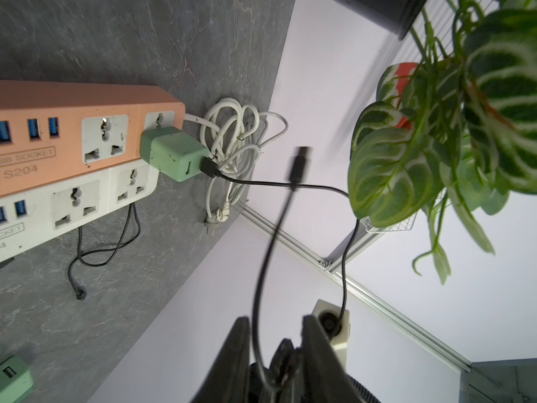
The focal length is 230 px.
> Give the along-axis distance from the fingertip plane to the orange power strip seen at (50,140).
The forward offset of the orange power strip seen at (50,140) from the gripper's fingertips along the approach axis is 2.9 inches.
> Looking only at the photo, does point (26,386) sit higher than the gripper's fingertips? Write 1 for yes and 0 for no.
0.
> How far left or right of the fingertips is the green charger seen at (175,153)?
The side offset from the fingertips to the green charger seen at (175,153) works out to 3.2 inches to the left.
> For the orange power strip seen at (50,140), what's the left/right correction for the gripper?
The lateral move that lines the hand up with the orange power strip seen at (50,140) is 5.2 inches to the left.
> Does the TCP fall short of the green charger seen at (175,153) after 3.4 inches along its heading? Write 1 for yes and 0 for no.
1
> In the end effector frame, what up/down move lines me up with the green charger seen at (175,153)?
In the tool frame, the up-or-down offset from the tool line to the green charger seen at (175,153) is 1.3 inches up.
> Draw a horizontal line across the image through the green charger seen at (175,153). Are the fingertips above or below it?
The fingertips appear below the green charger seen at (175,153) in the image.
